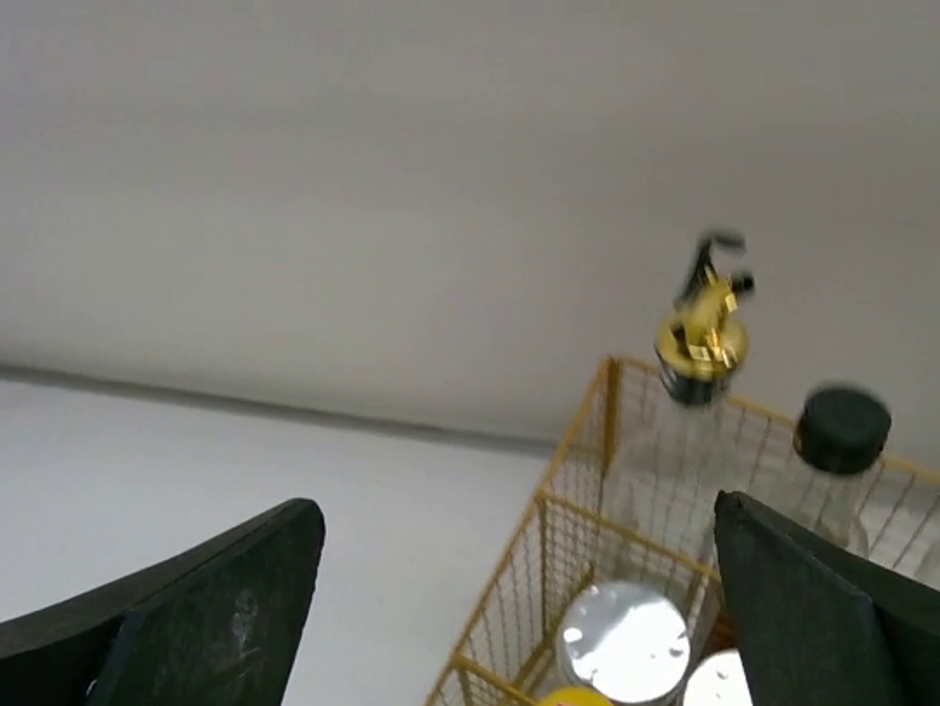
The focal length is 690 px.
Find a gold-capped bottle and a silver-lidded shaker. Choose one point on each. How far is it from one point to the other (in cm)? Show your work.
Gold-capped bottle: at (666, 476), depth ≈ 30.3 cm
Silver-lidded shaker: at (620, 646), depth ≈ 29.5 cm
Gap across the image ≈ 7.6 cm
Depth gap = 30.3 − 29.5 = 0.8 cm
Straight-line distance = √(gap across the image² + depth gap²) = √(7.6² + 0.8²) = 7.6 cm
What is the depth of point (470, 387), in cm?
61.8
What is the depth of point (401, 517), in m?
0.575
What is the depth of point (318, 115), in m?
0.464
